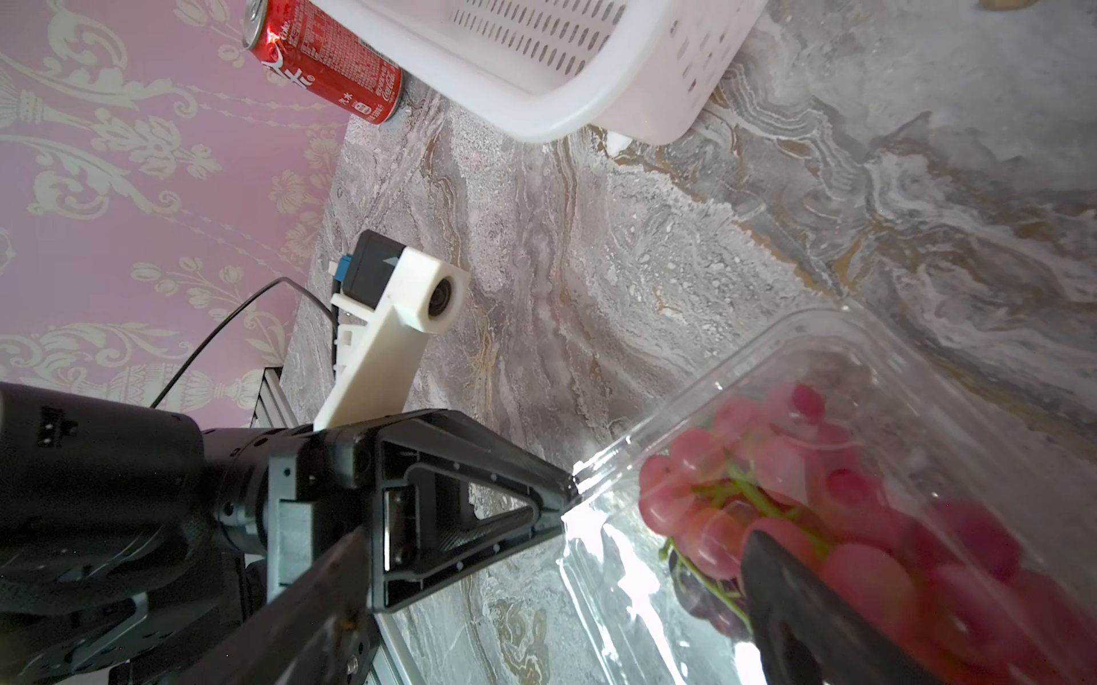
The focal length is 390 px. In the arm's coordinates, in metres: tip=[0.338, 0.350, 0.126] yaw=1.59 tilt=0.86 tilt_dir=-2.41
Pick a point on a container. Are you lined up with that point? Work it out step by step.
Container: pixel (874, 438)
Going straight down, the gripper lands at: (694, 480)
Offset right in the picture ≈ 0.068 m
Offset up in the picture ≈ 0.023 m
Picture right, in the arm's axes = (cos(yaw), sin(yaw)) = (cos(1.59), sin(1.59)) = (-0.019, 1.000)
Picture up, in the arm's axes = (-sin(yaw), cos(yaw)) = (-1.000, -0.019)
Move = offset right × picture right + offset up × picture up = 0.068 × (-0.019, 1.000) + 0.023 × (-1.000, -0.019) = (-0.024, 0.068) m
Goal = tip + move = (0.338, 0.350) + (-0.024, 0.068) = (0.314, 0.418) m
Distance to move = √((-0.024)² + 0.068²) = 0.072 m
Lined up (within 0.02 m)? 0.072 ≥ 0.02, so no
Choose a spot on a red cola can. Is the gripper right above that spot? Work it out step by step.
Red cola can: pixel (299, 41)
Going straight down, the gripper lands at: (694, 480)
Offset right in the picture ≈ -0.259 m
Offset up in the picture ≈ 0.296 m
Picture right, in the arm's axes = (cos(yaw), sin(yaw)) = (cos(1.59), sin(1.59)) = (-0.019, 1.000)
Picture up, in the arm's axes = (-sin(yaw), cos(yaw)) = (-1.000, -0.019)
Move = offset right × picture right + offset up × picture up = -0.259 × (-0.019, 1.000) + 0.296 × (-1.000, -0.019) = (-0.291, -0.265) m
Goal = tip + move = (0.338, 0.350) + (-0.291, -0.265) = (0.047, 0.085) m
Distance to move = √((-0.291)² + (-0.265)²) = 0.394 m
Lined up (within 0.02 m)? 0.394 ≥ 0.02, so no
